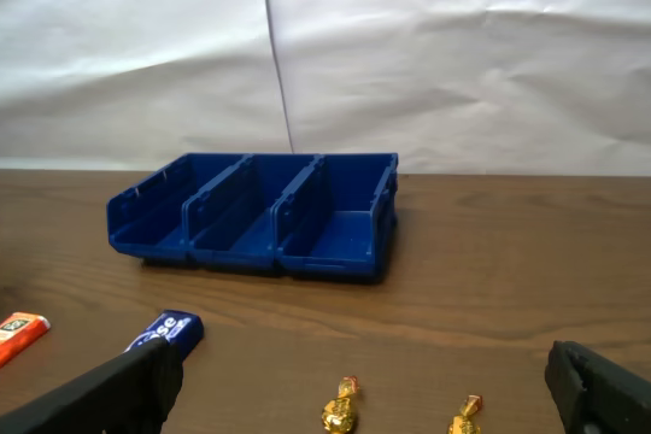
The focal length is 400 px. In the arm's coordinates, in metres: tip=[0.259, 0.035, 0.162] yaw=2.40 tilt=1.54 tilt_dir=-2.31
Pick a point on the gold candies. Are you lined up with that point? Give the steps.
Gold candies: at (341, 408)
Going straight down, the gripper lands: below the image
Offset right in the image ≈ -0.034 m
Offset up in the image ≈ 0.094 m
Image right, in the arm's axes = (cos(yaw), sin(yaw)) = (cos(2.40), sin(2.40)) = (-0.737, 0.675)
Image up, in the arm's axes = (-sin(yaw), cos(yaw)) = (-0.675, -0.737)
Move = offset right · image right + offset up · image up = -0.034 · (-0.737, 0.675) + 0.094 · (-0.675, -0.737) = (-0.038, -0.092) m
New position = tip + move = (0.259, 0.035) + (-0.038, -0.092) = (0.221, -0.057) m
Distance to move = √((-0.038)² + (-0.092)²) = 0.100 m
Lined up (within 0.02 m)? 0.100 ≥ 0.02, so no
